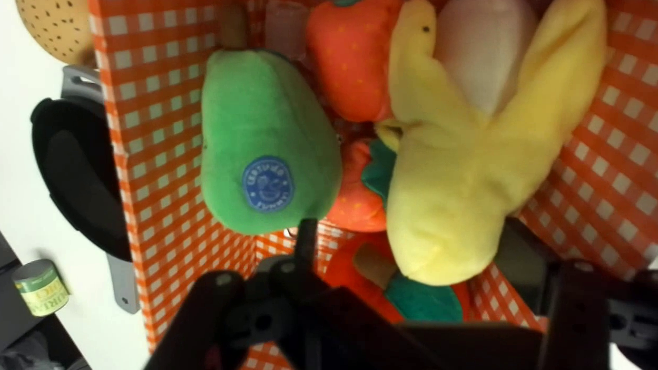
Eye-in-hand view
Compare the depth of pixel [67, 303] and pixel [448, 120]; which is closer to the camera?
Pixel [448, 120]

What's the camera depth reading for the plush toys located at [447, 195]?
14.9 centimetres

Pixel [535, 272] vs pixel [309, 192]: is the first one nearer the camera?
Yep

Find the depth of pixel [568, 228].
15.3 centimetres

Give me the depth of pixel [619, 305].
11.1 centimetres

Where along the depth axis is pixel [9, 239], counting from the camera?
55.8 centimetres

